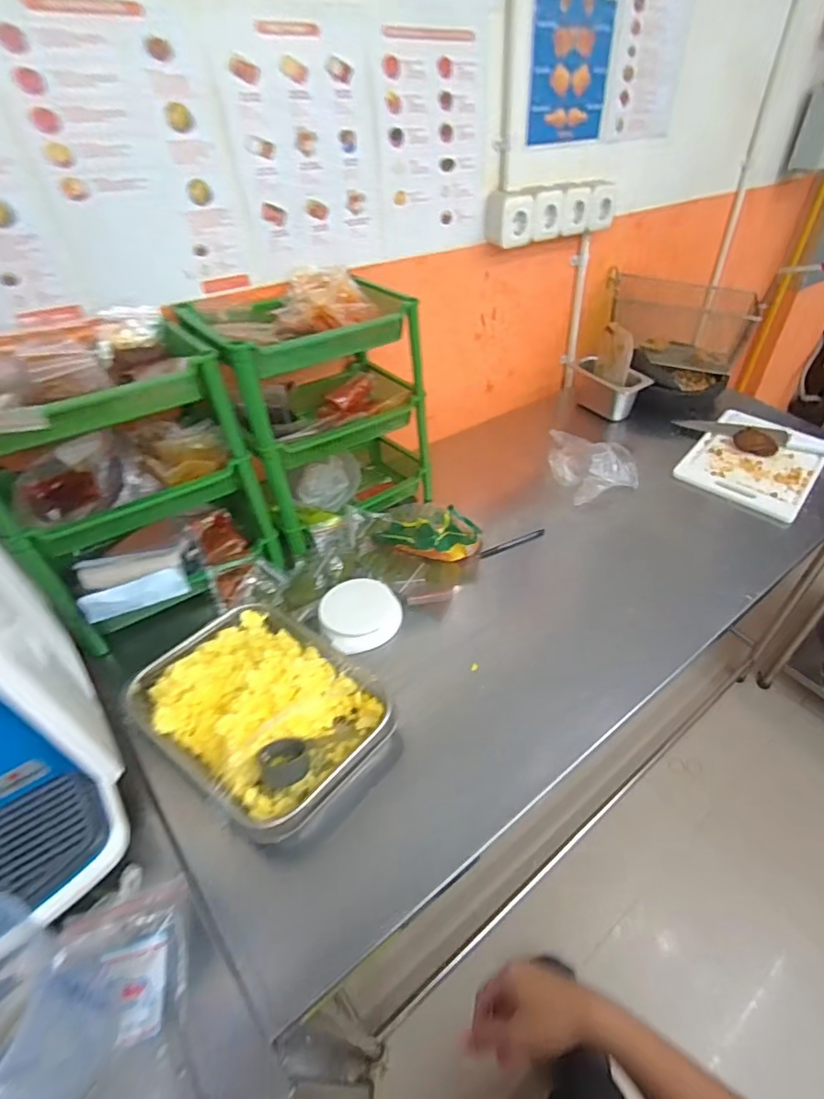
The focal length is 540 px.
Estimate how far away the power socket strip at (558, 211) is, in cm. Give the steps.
Endpoints: (484, 222), (614, 209)
Real size ≈ 26.5 cm
Size in the image = √((614 - 484)² + (222 - 209)²) = 131 px
Distance from the camera = focal length · real size / size in the image = 540 · 26.5 / 131 = 109.2 cm
